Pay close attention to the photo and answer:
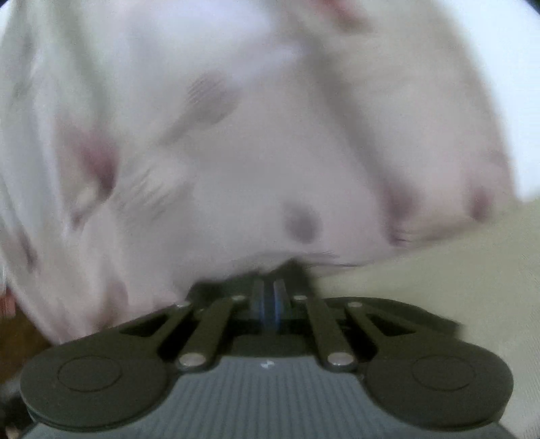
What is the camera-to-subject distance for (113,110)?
1.081 feet

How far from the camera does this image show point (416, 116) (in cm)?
26.3

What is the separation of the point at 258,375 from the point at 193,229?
394 mm

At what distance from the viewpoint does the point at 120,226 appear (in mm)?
486

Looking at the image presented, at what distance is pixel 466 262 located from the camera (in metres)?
0.261

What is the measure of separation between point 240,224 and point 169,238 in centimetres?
13.2

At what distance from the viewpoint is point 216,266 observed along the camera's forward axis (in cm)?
45.3

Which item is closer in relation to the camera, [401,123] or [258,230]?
[401,123]

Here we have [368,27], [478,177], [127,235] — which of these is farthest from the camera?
[127,235]

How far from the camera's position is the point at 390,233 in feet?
1.214

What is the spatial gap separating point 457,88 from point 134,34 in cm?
50.5

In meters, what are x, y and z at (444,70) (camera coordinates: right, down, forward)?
(0.239, -0.194, 0.226)

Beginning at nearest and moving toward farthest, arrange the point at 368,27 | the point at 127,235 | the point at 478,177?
the point at 368,27, the point at 478,177, the point at 127,235

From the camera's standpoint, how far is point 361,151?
32.7cm

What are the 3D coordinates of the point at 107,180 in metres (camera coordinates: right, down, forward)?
(-0.257, -0.057, 0.348)

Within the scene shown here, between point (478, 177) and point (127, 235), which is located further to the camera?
point (127, 235)

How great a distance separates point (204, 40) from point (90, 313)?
2.518 feet

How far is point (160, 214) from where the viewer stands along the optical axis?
0.396m

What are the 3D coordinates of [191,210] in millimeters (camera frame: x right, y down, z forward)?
(-124, -10, 410)

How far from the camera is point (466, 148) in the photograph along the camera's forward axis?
0.873 ft

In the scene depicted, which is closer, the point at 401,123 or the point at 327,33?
the point at 327,33

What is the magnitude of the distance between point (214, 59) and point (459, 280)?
0.456m

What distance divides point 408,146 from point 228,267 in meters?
0.360
